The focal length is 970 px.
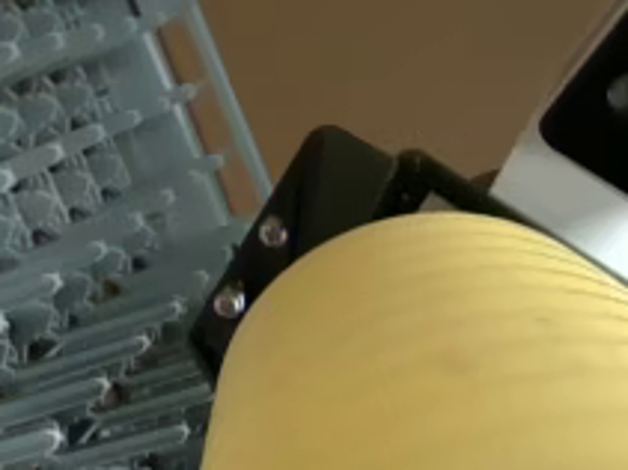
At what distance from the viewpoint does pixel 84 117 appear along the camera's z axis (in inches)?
25.17

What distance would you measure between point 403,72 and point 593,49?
24.97 inches

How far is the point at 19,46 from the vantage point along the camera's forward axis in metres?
0.561

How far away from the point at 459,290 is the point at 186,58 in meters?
0.620

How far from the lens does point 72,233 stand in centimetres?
56.7

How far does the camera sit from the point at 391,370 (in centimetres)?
9.0

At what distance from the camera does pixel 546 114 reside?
22.2 centimetres

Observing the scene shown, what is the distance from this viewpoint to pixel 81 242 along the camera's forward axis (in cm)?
57.1

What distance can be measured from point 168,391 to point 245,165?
19.3cm

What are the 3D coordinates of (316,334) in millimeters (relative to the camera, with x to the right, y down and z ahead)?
(0, 11, 109)

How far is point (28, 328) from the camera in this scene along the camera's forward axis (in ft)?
1.667

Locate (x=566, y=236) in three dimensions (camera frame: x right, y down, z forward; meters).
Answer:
(0.057, 0.001, 0.232)

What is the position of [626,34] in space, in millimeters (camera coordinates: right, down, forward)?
(62, -40, 206)

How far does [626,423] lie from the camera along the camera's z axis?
2.84 inches

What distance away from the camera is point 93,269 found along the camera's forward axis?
0.593m

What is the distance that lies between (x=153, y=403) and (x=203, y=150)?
0.702ft

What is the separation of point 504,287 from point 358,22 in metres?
0.756
